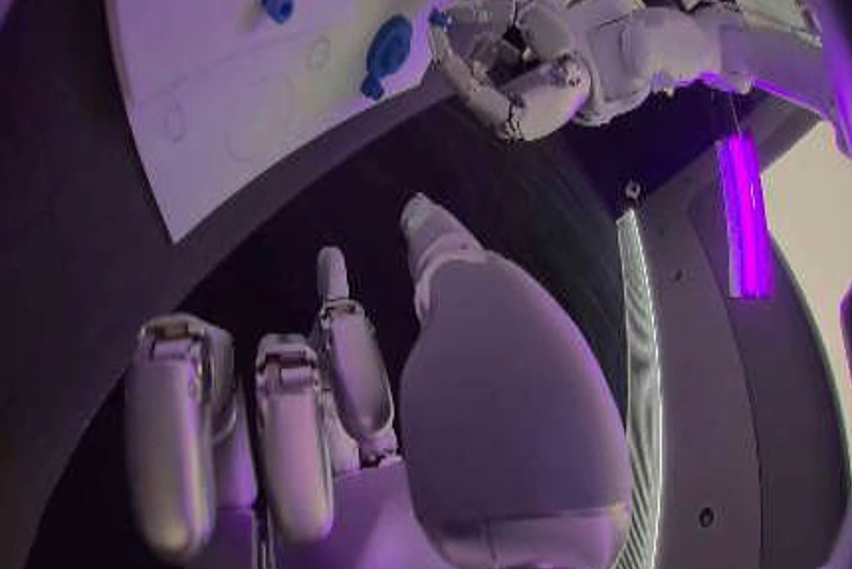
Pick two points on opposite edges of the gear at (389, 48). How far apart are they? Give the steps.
True span: about 7.7 cm
Edge pixels: (364, 92), (407, 20)
Apparent span = sqrt((407 - 364)^2 + (92 - 20)^2) = 84 px
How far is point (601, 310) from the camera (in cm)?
153.5
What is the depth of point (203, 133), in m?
0.130
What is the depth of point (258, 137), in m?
0.181
